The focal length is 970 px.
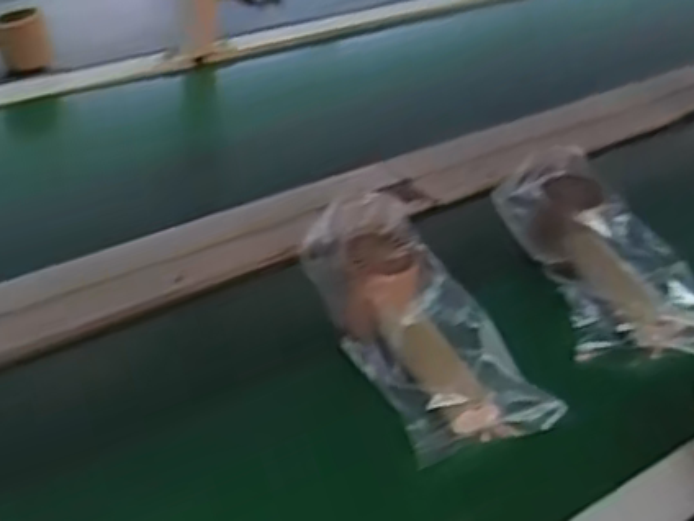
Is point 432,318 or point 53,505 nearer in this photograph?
point 432,318

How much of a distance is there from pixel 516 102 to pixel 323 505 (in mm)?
500

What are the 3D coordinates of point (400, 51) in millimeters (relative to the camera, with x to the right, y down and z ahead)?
(60, -235, 1090)

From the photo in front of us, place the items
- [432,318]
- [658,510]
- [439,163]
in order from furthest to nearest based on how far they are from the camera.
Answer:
[439,163]
[432,318]
[658,510]

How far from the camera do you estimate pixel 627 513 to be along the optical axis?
0.576 metres

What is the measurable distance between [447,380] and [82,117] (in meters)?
0.696

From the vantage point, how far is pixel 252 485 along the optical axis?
0.767 m

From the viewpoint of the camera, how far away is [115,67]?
1069 mm

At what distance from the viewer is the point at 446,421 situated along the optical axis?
1.942 ft

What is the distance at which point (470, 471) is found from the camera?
2.295ft

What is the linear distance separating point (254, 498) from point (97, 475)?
5.40 inches

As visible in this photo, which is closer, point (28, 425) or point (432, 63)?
point (28, 425)

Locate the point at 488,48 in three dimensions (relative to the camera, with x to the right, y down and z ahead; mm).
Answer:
(151, -226, 1035)

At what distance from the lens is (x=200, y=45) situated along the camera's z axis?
1.083 metres

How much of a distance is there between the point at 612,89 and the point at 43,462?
64.2cm

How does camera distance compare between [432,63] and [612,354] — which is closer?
[612,354]

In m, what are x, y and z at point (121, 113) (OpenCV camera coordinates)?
(-0.270, -0.176, 1.151)

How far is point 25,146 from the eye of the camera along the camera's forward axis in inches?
44.75

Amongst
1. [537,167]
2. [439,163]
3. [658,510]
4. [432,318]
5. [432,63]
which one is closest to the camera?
[658,510]

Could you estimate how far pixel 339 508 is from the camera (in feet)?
2.398

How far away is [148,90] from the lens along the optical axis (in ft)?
3.755

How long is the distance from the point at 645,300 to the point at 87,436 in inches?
17.90

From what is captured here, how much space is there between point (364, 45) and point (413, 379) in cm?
57.9
